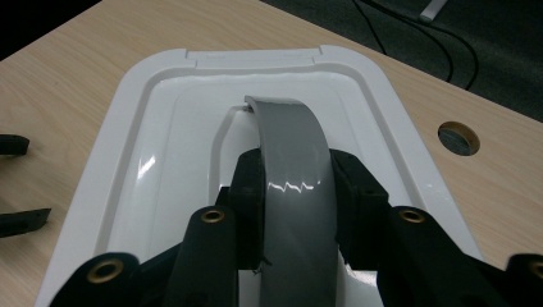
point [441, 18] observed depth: 58.1 inches
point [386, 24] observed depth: 56.3 inches
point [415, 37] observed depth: 54.8 inches
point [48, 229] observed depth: 10.4 inches
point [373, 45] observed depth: 53.3 inches
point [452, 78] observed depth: 49.8 inches
